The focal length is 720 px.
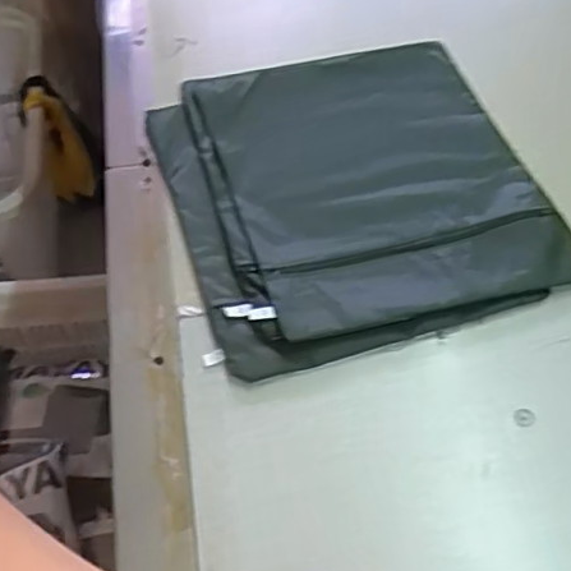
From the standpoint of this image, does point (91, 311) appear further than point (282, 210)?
Yes

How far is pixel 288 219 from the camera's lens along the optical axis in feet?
2.02

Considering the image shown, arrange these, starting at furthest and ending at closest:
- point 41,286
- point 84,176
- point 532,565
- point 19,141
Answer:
point 19,141 > point 84,176 > point 41,286 > point 532,565

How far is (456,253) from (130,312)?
26.4 centimetres

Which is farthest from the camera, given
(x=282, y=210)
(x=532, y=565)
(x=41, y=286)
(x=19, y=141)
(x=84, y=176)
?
(x=19, y=141)

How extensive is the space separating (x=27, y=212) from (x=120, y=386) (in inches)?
30.87

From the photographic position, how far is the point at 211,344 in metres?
0.54

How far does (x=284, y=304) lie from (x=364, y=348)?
0.07 meters

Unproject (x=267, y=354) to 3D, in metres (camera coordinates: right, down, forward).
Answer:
(-0.013, 0.050, 0.528)

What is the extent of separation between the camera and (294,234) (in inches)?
23.84

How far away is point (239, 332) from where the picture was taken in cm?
53.9

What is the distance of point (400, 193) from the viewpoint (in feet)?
2.12

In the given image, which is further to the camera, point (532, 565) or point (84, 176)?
point (84, 176)

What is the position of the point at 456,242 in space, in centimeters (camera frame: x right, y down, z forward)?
(14.3, -3.6, 59.8)

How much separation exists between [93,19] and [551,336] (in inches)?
44.76

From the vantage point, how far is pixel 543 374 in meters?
0.53

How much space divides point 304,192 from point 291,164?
0.119ft

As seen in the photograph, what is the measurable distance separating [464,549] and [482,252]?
240 mm

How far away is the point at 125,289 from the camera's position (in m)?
0.56

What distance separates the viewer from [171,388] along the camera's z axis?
1.707 ft

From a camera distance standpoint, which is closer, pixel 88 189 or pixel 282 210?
pixel 282 210

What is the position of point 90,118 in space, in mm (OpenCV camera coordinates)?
(-440, -378, 1652)

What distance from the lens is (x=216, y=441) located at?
19.58 inches
